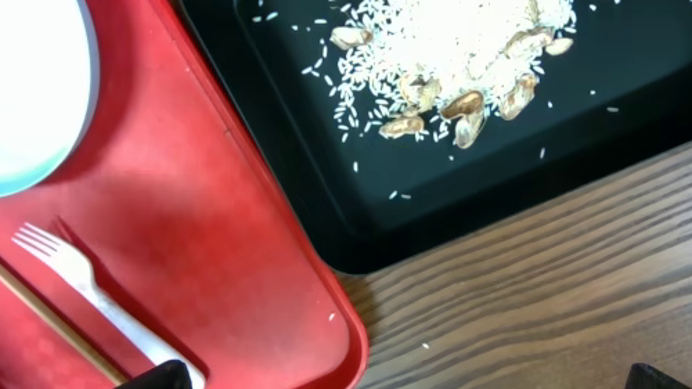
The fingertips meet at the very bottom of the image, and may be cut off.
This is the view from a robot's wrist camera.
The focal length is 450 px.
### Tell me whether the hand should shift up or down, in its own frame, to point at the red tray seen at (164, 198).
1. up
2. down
2

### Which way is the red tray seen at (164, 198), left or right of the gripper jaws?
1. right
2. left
2

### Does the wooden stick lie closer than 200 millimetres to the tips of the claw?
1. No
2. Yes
1

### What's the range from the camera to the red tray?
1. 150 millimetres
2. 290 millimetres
2

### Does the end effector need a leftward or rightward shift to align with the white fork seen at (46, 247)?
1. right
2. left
2

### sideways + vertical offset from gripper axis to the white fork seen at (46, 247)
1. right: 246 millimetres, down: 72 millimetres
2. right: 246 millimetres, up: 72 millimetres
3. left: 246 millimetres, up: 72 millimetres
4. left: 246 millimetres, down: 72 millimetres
4

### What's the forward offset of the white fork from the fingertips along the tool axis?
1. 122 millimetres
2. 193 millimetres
2

